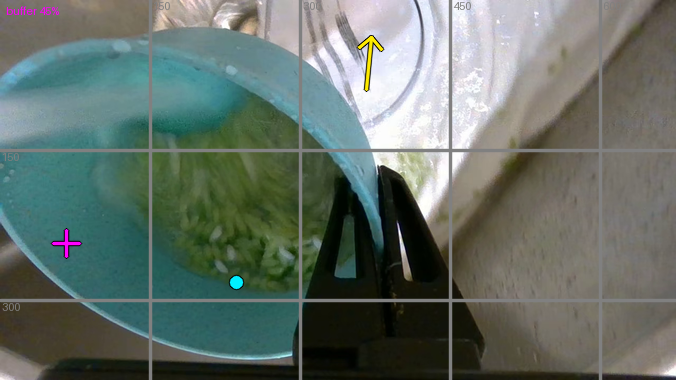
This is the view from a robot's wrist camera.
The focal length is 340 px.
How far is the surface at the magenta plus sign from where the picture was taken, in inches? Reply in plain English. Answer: Maybe 5.5 inches.
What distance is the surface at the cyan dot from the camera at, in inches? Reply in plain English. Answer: The surface at the cyan dot sits about 6.9 inches away.
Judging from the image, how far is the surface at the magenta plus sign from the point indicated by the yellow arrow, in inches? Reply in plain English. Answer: roughly 10.5 inches
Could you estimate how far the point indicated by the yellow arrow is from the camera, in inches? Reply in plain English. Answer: The camera is 11.8 inches from the point indicated by the yellow arrow.
